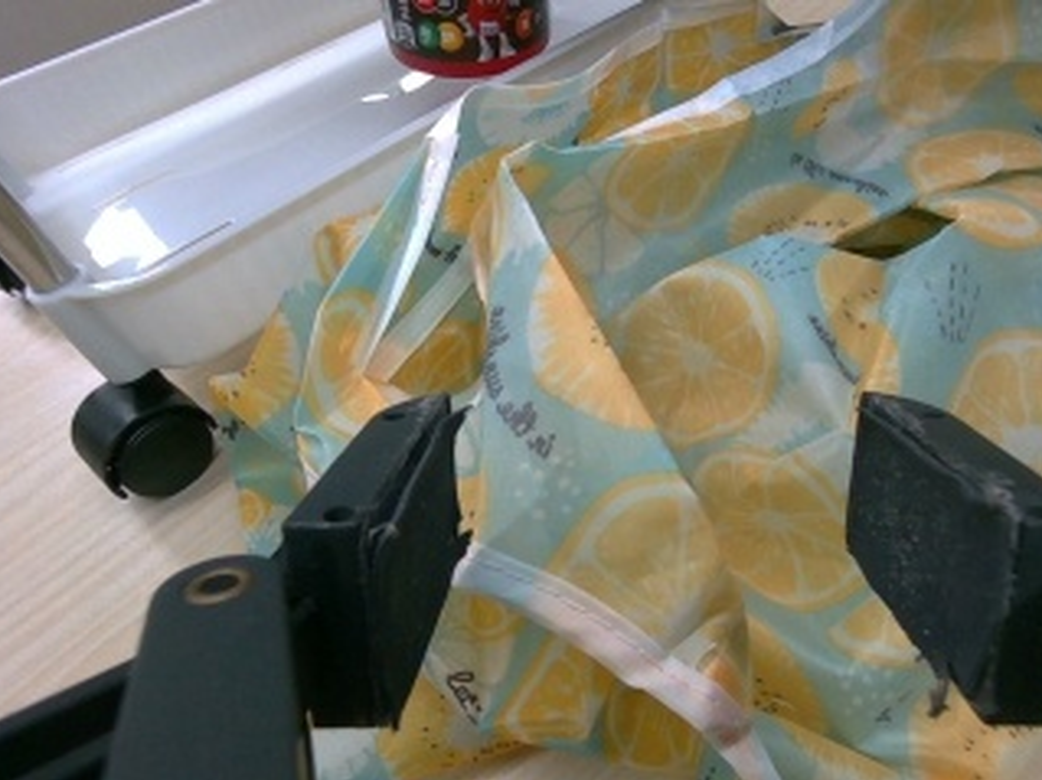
**Question:** The black caster at (142,429) less wide than 16 mm? Answer in JSON.
**Answer:** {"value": false}

**Question:** Please tell me the depth of the black caster at (142,429) as seen from the camera. Use mm. Answer in JSON.
**Answer:** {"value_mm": 212}

